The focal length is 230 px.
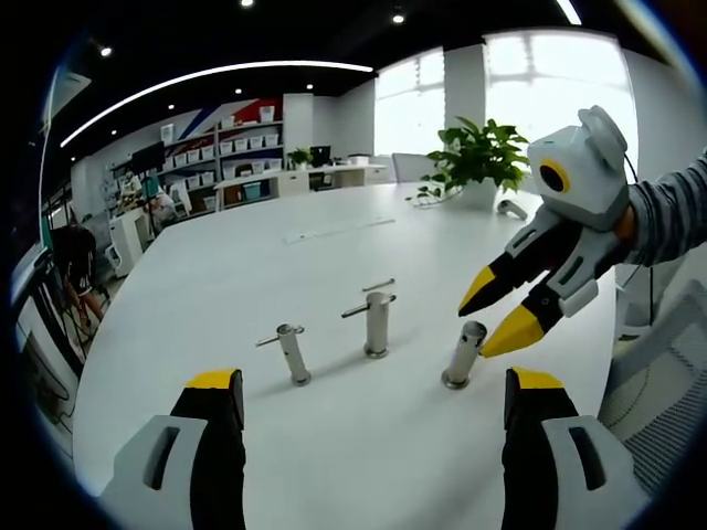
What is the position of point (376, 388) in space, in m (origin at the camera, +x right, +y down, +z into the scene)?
(0.007, 0.102, 0.184)

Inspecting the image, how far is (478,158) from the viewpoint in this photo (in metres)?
0.677

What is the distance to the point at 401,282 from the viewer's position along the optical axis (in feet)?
1.116

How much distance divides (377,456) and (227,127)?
5.458 meters

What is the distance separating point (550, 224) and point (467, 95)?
9.848ft

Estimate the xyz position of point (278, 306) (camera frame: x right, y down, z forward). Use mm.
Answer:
(-115, 46, 286)

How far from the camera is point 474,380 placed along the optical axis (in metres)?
0.183

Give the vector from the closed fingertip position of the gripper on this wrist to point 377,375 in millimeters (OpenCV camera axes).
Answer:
(5, 37, 81)

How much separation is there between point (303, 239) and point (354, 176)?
312.7cm

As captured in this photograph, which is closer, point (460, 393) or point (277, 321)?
point (460, 393)

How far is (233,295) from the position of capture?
1.000 feet

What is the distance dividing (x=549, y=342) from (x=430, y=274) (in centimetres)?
21.0

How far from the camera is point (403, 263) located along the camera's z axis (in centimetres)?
39.4

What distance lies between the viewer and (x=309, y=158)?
303.1 centimetres

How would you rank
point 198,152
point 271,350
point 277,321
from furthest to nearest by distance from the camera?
1. point 198,152
2. point 277,321
3. point 271,350

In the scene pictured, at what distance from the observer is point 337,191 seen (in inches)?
42.55

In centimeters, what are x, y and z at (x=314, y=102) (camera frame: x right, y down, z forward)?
(-126.5, -398.3, 436.3)

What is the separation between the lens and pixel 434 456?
12.4 cm

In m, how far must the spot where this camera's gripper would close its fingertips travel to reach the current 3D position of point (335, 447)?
0.078

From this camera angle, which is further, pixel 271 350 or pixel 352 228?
pixel 352 228

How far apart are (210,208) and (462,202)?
4.887 meters

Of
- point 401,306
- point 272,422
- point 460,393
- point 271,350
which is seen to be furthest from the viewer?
point 401,306

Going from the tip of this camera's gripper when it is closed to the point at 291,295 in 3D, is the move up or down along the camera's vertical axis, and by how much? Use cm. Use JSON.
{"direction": "up", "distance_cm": 2.5}

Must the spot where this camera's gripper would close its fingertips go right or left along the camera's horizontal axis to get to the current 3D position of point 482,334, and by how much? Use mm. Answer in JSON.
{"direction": "right", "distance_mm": 79}

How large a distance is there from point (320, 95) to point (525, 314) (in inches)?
243.93

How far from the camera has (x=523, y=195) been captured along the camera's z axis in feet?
4.218

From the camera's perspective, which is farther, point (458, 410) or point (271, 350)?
point (271, 350)
